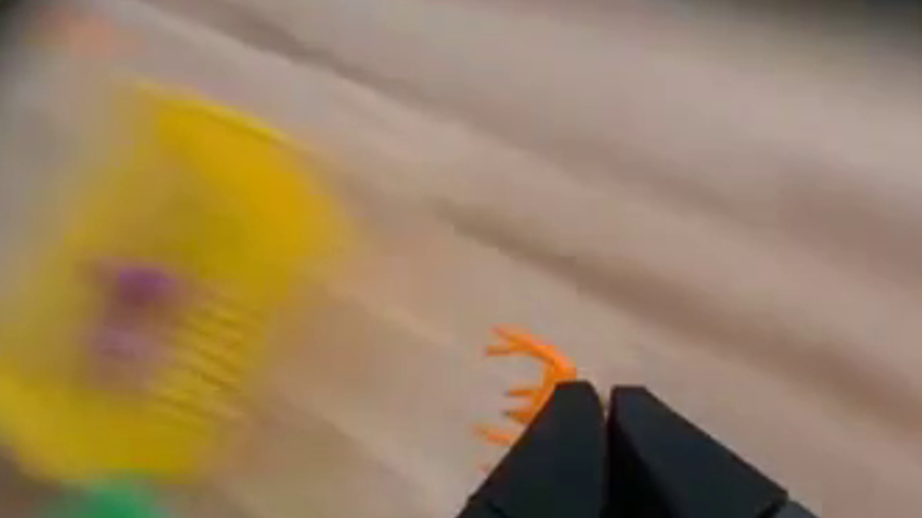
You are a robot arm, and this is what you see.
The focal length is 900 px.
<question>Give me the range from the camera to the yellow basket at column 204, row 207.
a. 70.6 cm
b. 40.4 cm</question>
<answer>b. 40.4 cm</answer>
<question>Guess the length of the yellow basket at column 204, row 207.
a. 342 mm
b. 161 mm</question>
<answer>b. 161 mm</answer>
